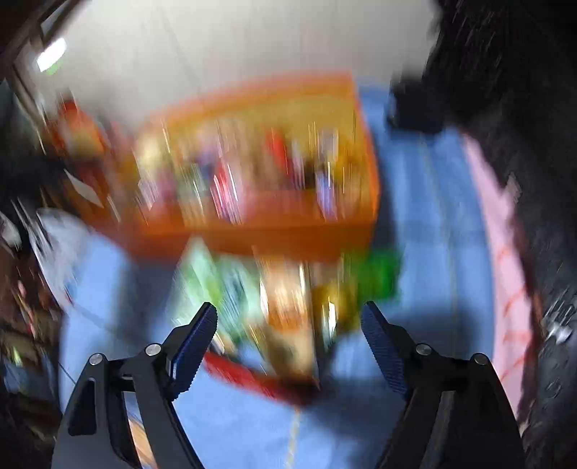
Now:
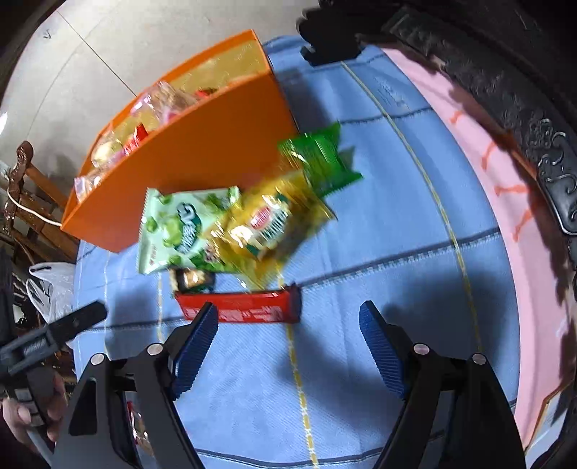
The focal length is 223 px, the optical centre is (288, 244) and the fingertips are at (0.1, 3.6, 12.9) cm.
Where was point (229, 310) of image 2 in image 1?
[249, 379]
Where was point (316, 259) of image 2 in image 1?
[339, 364]
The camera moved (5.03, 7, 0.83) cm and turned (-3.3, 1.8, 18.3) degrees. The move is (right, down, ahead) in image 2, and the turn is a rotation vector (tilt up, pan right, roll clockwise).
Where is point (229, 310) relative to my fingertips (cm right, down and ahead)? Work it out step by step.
Same point in image 1: (249, 379)
Lens distortion: too large to triangulate
Depth by eye ≈ 17.5 cm
Right of the camera ≈ -4.9 cm
Down from the camera ≈ 5.5 cm
From the fingertips = (right, down, depth) − fingertips = (-4.9, 5.5, 17.5) − (0.1, 3.6, 12.9) = (-5.0, 1.9, 4.6) cm
Between the fingers? no
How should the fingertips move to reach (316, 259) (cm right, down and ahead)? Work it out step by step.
Same point in image 1: (339, 364)
Lens distortion: too large to triangulate
Depth by eye ≈ 18.6 cm
Right of the camera = (x − centre x) × depth / focal length = (316 − 288) × 18.6 / 223 = 2.3 cm
Down from the camera = (y − centre y) × depth / focal length = (259 − 244) × 18.6 / 223 = 1.3 cm
From the fingertips = (right, down, depth) − fingertips = (2.3, 1.3, 18.6) − (0.1, 3.6, 12.9) = (2.2, -2.3, 5.7) cm
Between the fingers? no
